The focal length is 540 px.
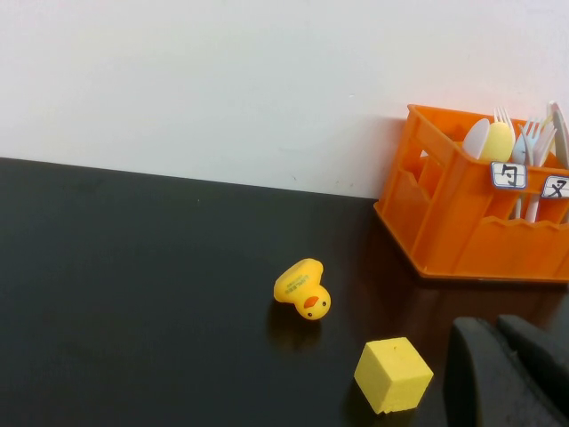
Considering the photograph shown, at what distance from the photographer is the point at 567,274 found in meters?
0.600

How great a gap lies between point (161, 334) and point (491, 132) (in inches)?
12.91

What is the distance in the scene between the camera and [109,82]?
21.72 inches

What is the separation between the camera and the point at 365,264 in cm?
55.3

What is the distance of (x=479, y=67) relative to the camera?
0.613m

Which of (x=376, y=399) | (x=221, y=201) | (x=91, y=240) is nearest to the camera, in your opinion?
(x=376, y=399)

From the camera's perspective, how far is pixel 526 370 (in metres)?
0.089

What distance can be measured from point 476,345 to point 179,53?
51.0cm

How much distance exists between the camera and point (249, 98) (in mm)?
586

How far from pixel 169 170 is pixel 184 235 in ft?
0.401

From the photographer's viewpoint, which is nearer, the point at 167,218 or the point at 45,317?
the point at 45,317

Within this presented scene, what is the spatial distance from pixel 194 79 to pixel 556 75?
0.421 m

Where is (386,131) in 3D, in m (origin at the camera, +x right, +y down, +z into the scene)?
(0.125, -0.106, 0.638)

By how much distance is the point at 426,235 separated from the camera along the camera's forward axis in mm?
541

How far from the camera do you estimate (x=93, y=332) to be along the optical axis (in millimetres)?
392

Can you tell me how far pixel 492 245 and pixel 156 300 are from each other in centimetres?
33.4

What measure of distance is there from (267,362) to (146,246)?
0.167 meters

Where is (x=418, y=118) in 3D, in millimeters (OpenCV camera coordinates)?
(146, -108, 573)

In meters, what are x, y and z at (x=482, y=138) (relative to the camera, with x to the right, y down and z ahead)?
(0.179, -0.073, 0.480)

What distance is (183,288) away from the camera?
45.6 cm

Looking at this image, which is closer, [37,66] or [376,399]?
[376,399]

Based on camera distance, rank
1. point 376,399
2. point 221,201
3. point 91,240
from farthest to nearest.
point 221,201
point 91,240
point 376,399
